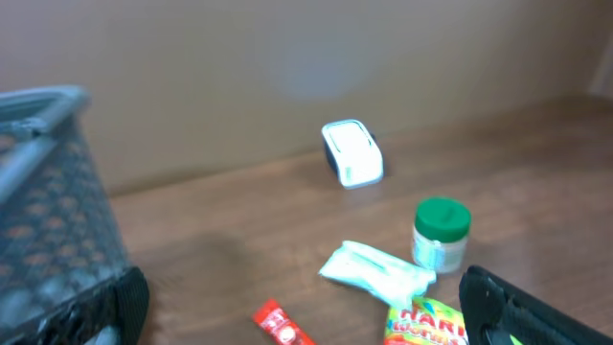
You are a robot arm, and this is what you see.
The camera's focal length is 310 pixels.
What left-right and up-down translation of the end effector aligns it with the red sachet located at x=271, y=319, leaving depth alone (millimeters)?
left 43 mm, down 254 mm

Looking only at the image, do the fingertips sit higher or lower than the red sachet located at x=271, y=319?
higher

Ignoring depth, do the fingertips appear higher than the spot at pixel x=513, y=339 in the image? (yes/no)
yes

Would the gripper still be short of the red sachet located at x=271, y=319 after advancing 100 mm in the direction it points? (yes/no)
yes

